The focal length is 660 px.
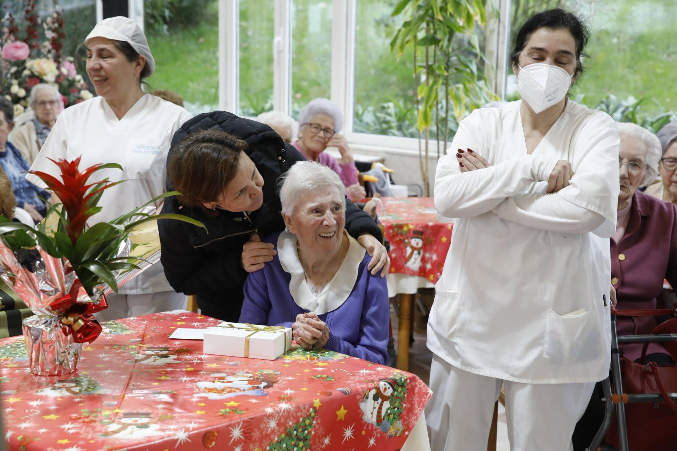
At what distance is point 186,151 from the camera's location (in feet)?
6.13

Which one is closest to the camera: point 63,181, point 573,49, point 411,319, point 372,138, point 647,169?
point 63,181

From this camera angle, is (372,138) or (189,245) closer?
(189,245)

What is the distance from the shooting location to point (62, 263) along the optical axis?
141 centimetres

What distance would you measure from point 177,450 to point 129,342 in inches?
24.3

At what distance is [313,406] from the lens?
131 centimetres

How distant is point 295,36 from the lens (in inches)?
259

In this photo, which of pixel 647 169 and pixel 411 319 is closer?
pixel 647 169

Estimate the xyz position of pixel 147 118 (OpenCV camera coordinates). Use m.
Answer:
(-0.74, -0.41, 2.55)

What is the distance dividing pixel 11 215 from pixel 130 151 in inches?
18.6

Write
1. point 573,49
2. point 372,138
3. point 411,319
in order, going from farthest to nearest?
1. point 372,138
2. point 411,319
3. point 573,49

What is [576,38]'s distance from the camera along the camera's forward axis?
1897mm

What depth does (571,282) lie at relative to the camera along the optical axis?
180 cm

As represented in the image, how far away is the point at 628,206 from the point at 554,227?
78 centimetres

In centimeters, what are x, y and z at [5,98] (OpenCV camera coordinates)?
(-220, -84, 438)

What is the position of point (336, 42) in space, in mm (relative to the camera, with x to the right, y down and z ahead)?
(-20, -1695, 6133)

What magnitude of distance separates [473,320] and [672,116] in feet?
10.4

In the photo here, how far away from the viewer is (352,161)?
4.38m

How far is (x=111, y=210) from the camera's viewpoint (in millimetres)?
2477

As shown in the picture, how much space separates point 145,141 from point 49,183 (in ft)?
3.72

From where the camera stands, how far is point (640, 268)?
233 cm

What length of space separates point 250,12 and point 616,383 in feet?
18.9

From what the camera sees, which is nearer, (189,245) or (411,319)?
(189,245)
